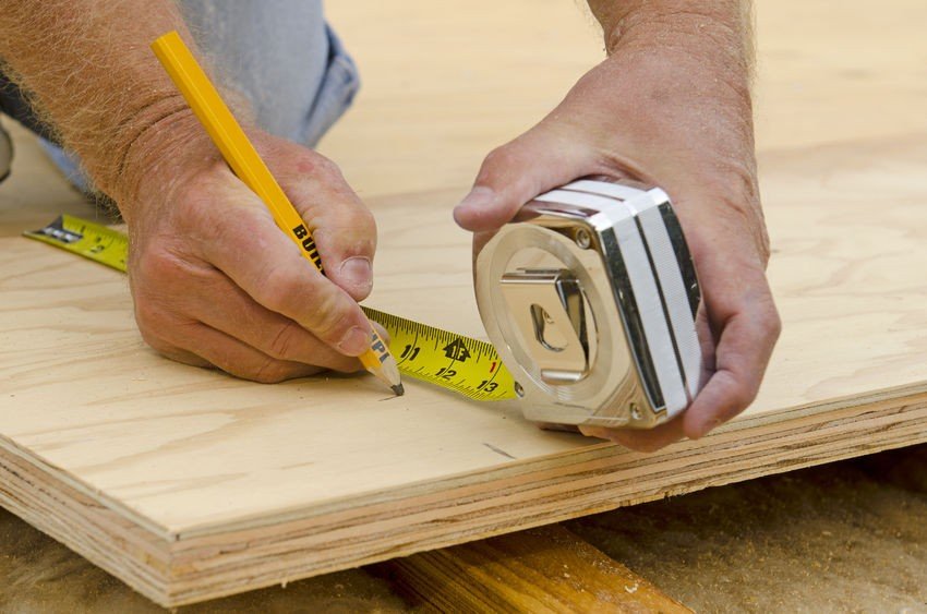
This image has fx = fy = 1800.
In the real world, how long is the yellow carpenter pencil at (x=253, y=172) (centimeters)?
16.5
